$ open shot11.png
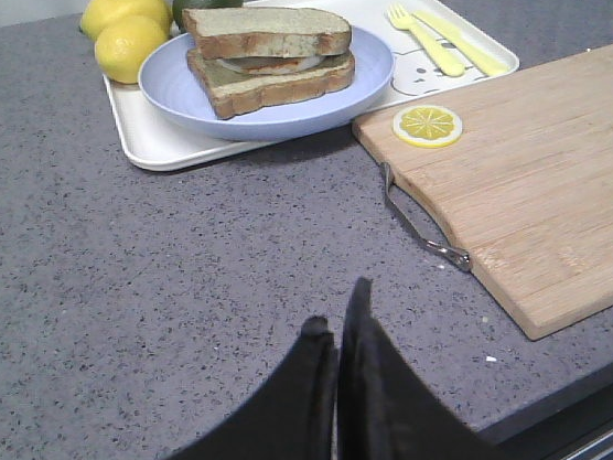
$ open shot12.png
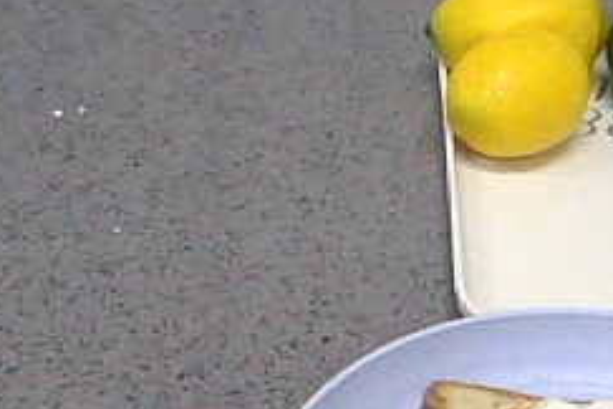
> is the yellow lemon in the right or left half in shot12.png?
Right.
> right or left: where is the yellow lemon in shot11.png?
Left.
